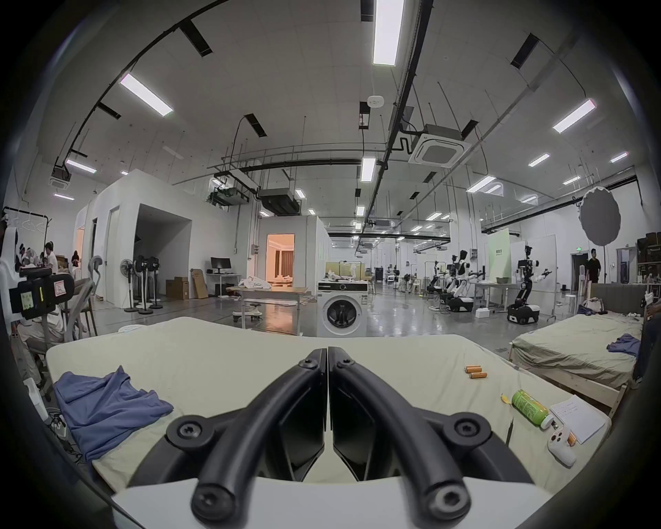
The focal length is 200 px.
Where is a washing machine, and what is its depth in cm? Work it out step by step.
Position in the image: (341, 300)
Edge pixels: (317, 308), (365, 309)
Span in pixels = √((365 - 317)² + (309 - 308)²) = 48 px
Physical span ≈ 57.2 cm
Distance from the camera = focal length × physical span / span in pixels = 200 × 57.2 / 48 = 238.3 cm
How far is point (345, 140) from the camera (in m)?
5.733
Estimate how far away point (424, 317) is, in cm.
398.5
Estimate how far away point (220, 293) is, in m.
5.654
